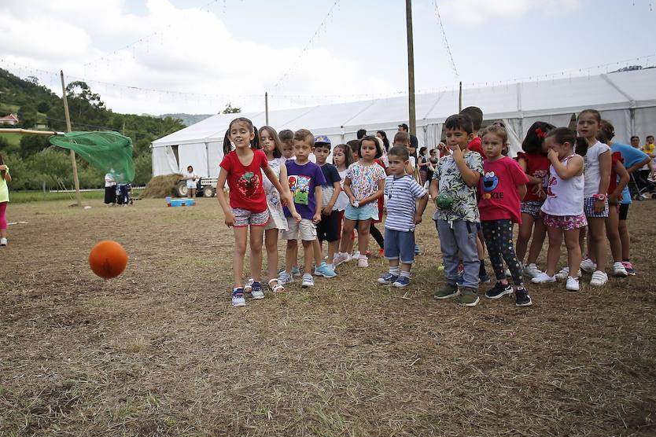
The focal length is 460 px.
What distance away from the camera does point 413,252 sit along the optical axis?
5059mm

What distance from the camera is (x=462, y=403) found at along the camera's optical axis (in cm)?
254

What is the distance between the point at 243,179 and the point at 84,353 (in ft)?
6.80

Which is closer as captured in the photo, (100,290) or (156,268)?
(100,290)

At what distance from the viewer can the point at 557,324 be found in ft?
12.0

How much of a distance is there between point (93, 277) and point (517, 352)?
5.22m

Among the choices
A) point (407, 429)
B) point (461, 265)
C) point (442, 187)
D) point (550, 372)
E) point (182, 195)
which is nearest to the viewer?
point (407, 429)

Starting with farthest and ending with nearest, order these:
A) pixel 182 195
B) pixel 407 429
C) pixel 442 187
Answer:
1. pixel 182 195
2. pixel 442 187
3. pixel 407 429

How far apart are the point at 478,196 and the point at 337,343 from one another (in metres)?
2.17

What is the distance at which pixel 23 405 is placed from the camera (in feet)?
8.74

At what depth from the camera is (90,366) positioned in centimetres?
318

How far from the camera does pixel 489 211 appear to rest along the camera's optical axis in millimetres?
4454

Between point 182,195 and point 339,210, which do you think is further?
point 182,195

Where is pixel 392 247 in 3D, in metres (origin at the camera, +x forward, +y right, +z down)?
(5.20, 0.72, 0.33)

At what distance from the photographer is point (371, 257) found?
698 cm

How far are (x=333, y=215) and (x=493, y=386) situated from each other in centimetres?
372

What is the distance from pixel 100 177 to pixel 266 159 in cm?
4447

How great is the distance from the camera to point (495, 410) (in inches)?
96.6

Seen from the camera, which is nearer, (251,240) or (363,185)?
(251,240)

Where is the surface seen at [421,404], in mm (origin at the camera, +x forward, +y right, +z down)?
(2546, 515, 1028)

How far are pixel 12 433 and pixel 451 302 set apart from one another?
3.52m

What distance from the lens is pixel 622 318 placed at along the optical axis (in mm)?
3709

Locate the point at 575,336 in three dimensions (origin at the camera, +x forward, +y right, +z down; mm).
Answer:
(3394, 1826, 873)
